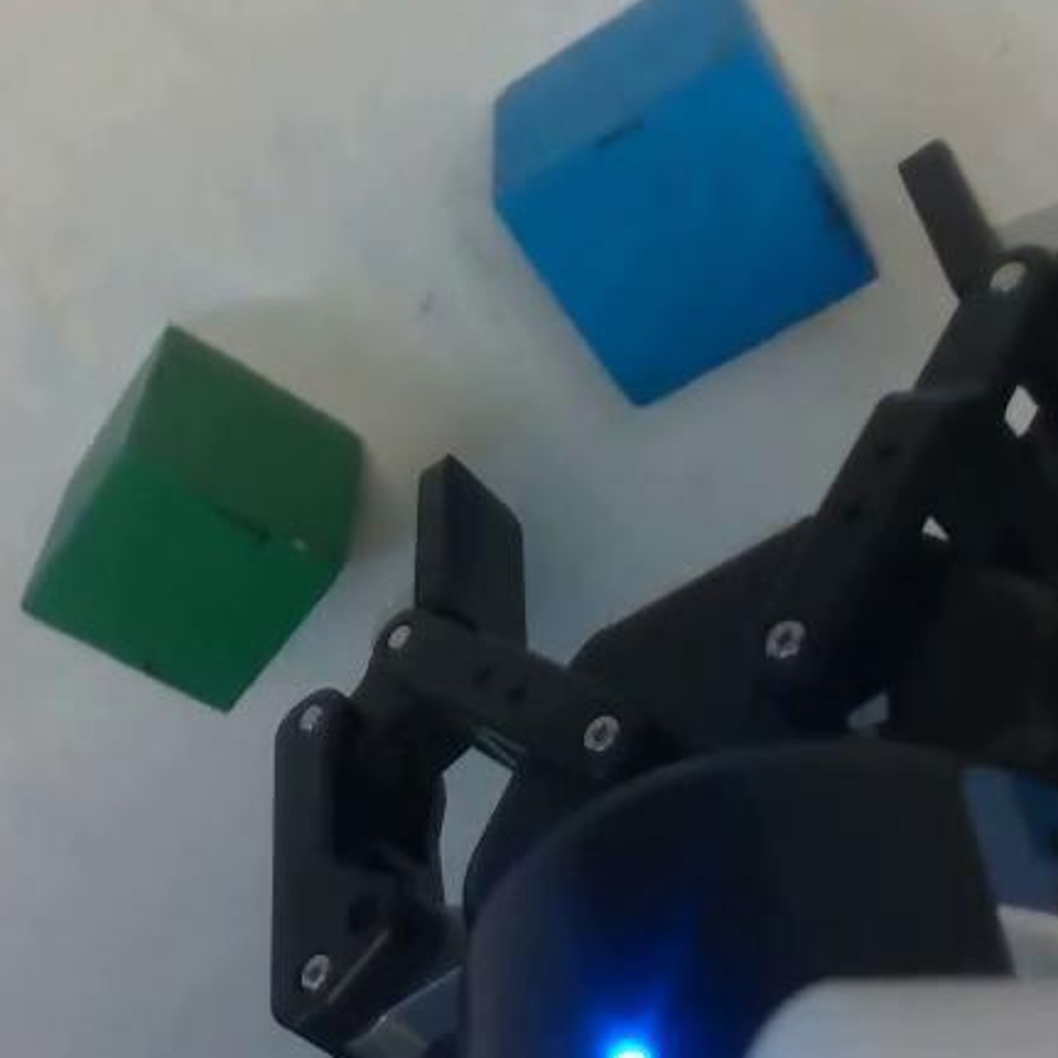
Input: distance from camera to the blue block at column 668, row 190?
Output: 0.247 m
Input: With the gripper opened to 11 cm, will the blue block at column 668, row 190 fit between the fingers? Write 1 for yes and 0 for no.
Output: 1
